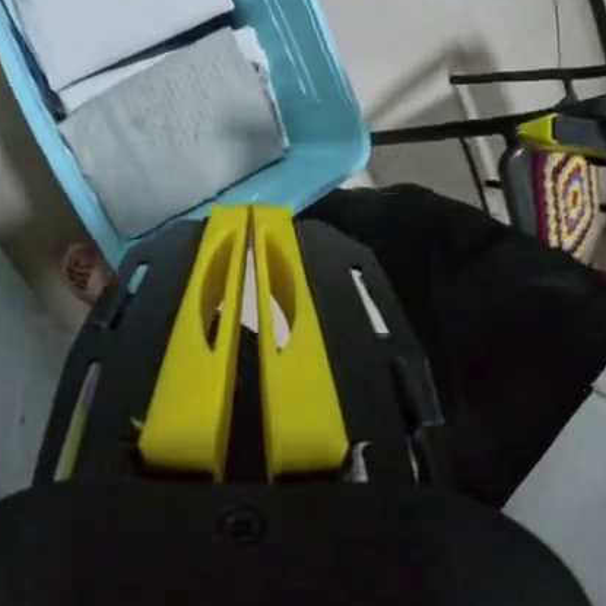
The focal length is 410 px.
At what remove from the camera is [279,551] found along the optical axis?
2.05 inches

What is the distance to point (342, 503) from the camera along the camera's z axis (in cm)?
5.7

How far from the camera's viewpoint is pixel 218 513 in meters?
0.054

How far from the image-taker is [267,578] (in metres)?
0.049

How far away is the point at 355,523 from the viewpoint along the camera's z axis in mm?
55

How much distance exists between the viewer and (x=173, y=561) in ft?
0.161

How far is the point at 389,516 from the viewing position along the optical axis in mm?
56
